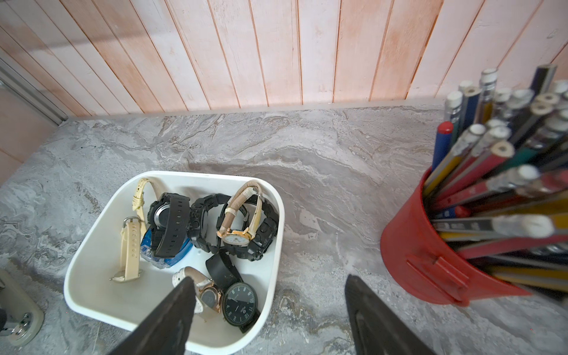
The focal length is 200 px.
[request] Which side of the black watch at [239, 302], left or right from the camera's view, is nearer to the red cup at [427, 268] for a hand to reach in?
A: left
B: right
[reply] B: right
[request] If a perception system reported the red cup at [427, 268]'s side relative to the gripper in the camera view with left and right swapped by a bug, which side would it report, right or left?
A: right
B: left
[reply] B: left
